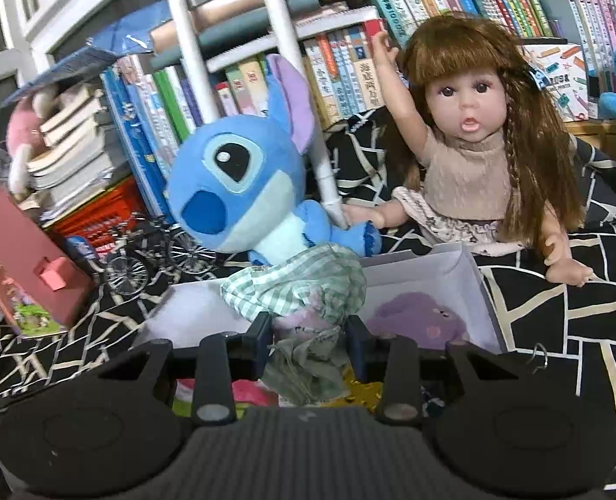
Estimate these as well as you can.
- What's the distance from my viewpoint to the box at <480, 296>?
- 0.209 meters
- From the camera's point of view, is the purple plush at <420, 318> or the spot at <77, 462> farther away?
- the purple plush at <420, 318>
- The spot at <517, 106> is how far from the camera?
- 0.196 meters
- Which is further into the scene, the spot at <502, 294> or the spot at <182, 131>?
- the spot at <182, 131>
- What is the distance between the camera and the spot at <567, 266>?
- 0.208 meters
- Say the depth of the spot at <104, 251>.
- 0.448 meters
